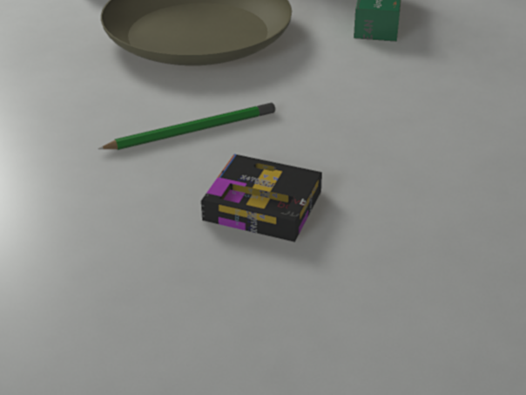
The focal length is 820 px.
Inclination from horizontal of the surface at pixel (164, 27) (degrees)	0
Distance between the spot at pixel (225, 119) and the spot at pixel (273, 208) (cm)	12
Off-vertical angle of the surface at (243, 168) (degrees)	90
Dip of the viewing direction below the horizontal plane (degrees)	37
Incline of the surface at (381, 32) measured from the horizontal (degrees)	90
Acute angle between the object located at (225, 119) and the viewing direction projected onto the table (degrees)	66
